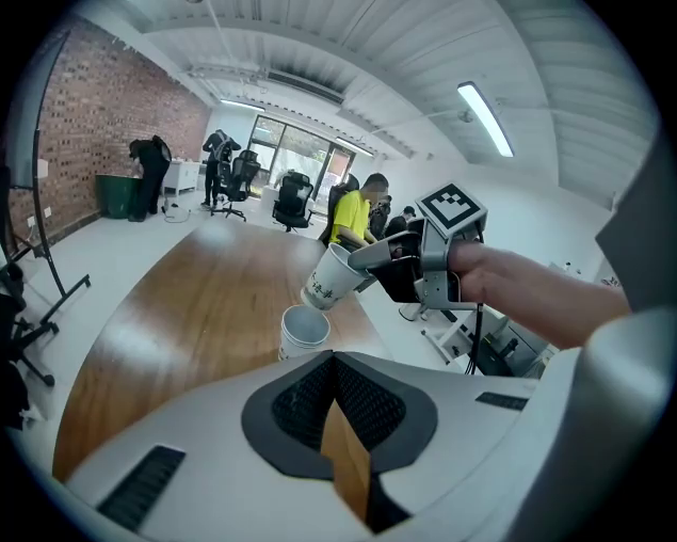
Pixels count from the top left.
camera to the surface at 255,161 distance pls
2.12 m
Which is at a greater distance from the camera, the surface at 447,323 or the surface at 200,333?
the surface at 447,323
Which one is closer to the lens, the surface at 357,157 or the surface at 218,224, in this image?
the surface at 218,224
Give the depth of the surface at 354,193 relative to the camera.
1.40 m
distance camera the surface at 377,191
1.35 m
